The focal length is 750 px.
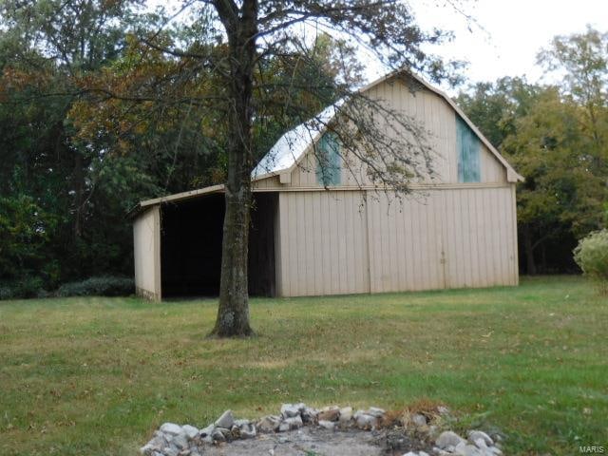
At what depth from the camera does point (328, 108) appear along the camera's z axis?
11.5 m

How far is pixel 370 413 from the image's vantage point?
6.00m

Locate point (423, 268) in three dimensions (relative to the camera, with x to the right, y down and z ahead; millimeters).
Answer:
(3354, 1136, 21078)

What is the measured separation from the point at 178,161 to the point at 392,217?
28.6 ft

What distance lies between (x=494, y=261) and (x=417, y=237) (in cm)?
246

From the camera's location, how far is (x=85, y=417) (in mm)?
6480

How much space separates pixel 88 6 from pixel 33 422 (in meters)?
6.53

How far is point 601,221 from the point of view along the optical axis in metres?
27.1

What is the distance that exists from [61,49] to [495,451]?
30.6 ft

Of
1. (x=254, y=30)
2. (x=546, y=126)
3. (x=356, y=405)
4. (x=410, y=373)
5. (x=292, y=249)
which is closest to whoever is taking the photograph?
(x=356, y=405)

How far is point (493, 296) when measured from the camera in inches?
680

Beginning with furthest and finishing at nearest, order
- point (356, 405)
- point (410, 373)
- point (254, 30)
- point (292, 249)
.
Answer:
1. point (292, 249)
2. point (254, 30)
3. point (410, 373)
4. point (356, 405)

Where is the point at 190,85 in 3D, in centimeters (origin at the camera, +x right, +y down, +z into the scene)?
(-171, -214, 1127)

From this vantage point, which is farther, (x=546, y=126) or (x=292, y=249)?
(x=546, y=126)

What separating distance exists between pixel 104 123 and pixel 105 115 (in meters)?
0.12

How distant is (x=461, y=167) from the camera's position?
21531 mm

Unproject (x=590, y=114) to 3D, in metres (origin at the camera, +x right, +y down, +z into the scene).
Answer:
(10.88, -4.31, 28.45)

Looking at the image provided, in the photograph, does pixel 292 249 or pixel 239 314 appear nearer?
pixel 239 314

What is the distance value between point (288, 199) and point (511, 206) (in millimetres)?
6691

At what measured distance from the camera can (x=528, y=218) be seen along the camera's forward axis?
28.8 metres

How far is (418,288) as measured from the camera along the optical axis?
21.1 metres

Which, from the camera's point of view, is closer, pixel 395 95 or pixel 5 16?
pixel 5 16

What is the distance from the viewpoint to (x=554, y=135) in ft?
92.4
